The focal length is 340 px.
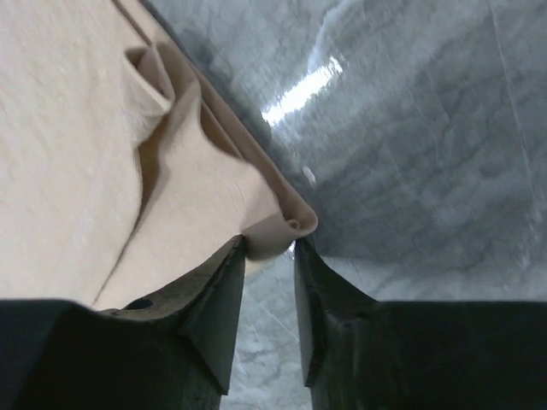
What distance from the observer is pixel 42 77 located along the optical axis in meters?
0.176

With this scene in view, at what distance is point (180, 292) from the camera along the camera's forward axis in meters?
0.086

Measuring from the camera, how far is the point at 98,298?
0.818ft

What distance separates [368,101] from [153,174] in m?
0.100

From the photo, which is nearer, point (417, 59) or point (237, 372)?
point (417, 59)

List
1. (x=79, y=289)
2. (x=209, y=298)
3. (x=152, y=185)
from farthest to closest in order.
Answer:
(x=79, y=289) > (x=152, y=185) > (x=209, y=298)

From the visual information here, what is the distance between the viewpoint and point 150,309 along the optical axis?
0.072 meters

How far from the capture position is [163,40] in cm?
12.9

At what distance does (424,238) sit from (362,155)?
3.9 centimetres

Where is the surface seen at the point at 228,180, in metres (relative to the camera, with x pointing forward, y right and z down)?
(0.140, -0.022, -0.009)

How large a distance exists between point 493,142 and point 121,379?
11.1 cm

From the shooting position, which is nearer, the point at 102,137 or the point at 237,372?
the point at 102,137

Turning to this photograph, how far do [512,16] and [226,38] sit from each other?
8.9cm

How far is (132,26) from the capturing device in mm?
137

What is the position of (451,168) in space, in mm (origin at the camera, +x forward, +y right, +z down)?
(109, 56, -11)

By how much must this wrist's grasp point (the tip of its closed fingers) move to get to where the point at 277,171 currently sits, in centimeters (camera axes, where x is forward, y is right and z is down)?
(-1.4, 0.4, -3.1)

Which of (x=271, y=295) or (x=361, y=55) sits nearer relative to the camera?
(x=361, y=55)

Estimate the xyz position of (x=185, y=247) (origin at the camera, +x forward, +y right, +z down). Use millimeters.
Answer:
(178, -51, 23)

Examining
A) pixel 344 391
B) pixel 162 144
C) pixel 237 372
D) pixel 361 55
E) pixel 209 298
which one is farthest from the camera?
pixel 237 372

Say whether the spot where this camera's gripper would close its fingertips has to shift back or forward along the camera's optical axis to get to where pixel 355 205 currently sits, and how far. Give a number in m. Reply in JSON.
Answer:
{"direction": "back", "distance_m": 0.019}

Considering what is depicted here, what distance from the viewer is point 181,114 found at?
0.419 ft

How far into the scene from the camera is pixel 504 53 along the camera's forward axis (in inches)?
3.57

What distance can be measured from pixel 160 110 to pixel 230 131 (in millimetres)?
28

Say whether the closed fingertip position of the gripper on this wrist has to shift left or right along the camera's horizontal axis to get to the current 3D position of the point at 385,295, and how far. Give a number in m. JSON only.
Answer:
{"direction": "right", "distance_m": 0.050}

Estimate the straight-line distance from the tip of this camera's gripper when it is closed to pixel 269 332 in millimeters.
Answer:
67

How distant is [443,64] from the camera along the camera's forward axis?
3.85 inches

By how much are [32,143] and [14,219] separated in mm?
94
